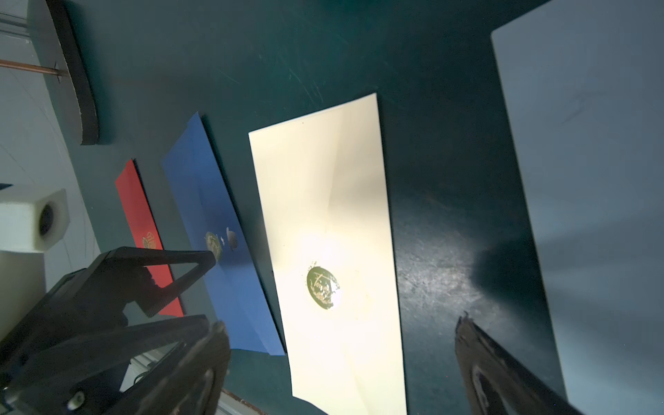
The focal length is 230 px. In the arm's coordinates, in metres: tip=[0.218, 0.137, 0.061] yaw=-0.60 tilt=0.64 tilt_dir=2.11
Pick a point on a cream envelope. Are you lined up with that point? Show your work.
Cream envelope: pixel (319, 153)
Where the gripper would land if it went straight down: (389, 279)
Gap right in the image ≈ -0.050 m
Gap up in the image ≈ 0.068 m
Image right, in the arm's axes = (cos(yaw), sin(yaw)) = (cos(-0.60), sin(-0.60)) = (0.825, -0.565)
Image up, in the arm's axes = (-sin(yaw), cos(yaw)) = (0.565, 0.825)
Move = gap right × image right + gap up × image up = -0.050 × (0.825, -0.565) + 0.068 × (0.565, 0.825) = (-0.003, 0.084) m
Target = tip + move = (0.218, 0.137) + (-0.003, 0.084) = (0.215, 0.221) m
Distance to move = √((-0.003)² + 0.084²) = 0.084 m
Lined up (within 0.02 m)? 0.084 ≥ 0.02, so no
